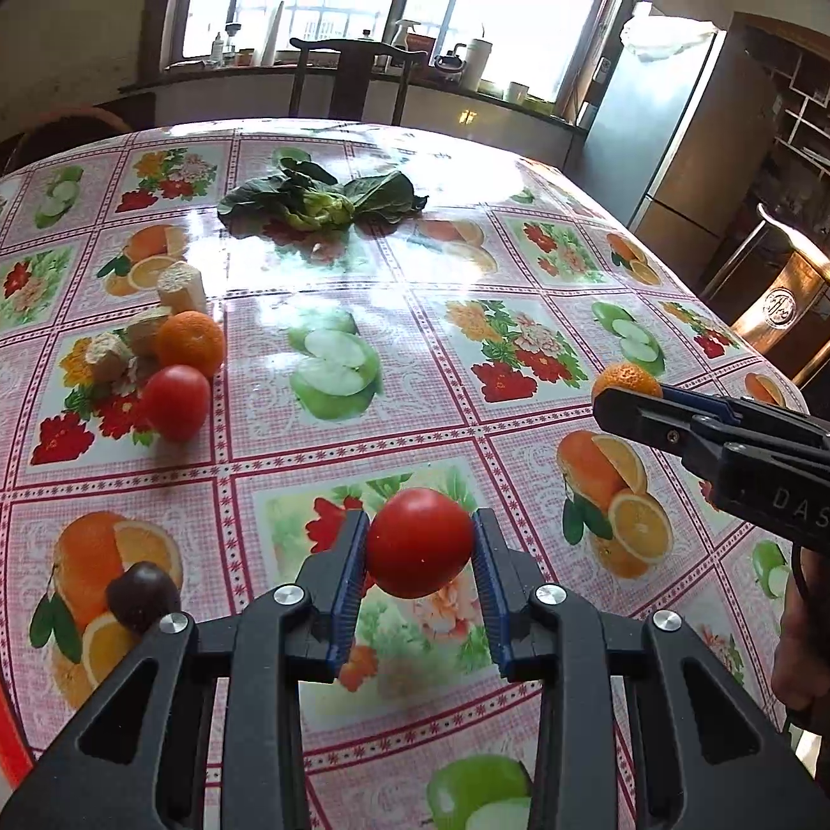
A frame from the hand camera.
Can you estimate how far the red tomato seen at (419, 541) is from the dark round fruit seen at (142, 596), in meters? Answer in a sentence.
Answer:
The distance of the dark round fruit seen at (142, 596) from the red tomato seen at (419, 541) is about 0.095 m.
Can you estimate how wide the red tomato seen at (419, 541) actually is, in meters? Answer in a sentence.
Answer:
The red tomato seen at (419, 541) is approximately 0.030 m in width.
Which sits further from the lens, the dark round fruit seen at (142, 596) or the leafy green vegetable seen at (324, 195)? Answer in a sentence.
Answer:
Between the leafy green vegetable seen at (324, 195) and the dark round fruit seen at (142, 596), the greater distance from the camera belongs to the leafy green vegetable.
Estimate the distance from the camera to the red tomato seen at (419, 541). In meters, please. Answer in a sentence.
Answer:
The distance from the camera to the red tomato seen at (419, 541) is 0.103 m.
